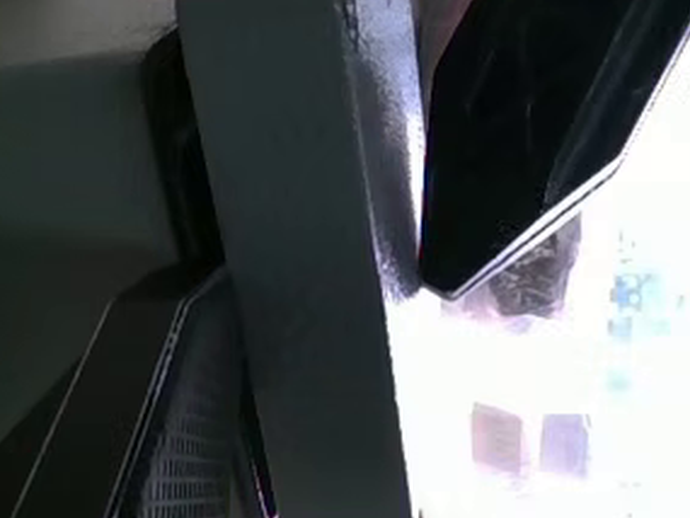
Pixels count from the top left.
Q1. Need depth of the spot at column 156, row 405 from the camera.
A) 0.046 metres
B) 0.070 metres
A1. B) 0.070 metres

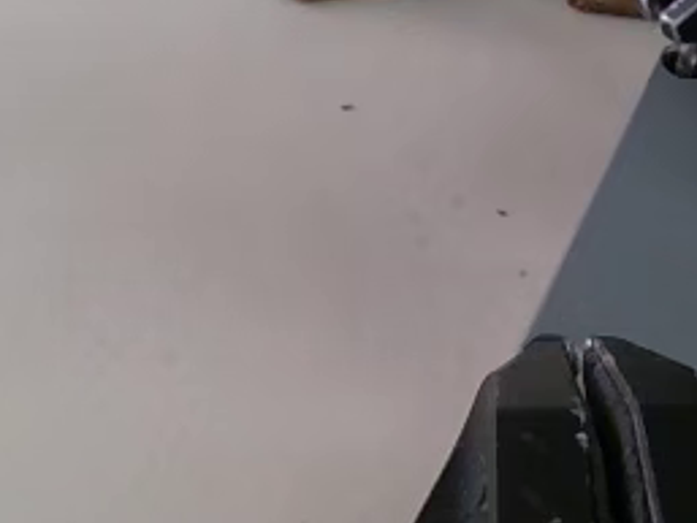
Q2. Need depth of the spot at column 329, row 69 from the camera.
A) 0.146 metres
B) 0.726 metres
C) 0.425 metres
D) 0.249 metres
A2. D) 0.249 metres

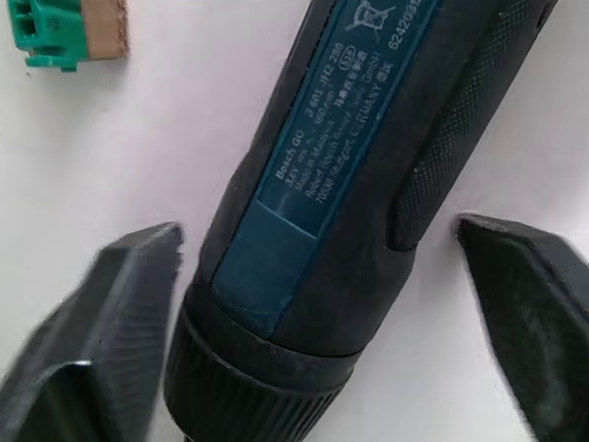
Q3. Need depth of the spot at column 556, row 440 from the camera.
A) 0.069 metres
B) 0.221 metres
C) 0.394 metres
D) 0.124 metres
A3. A) 0.069 metres

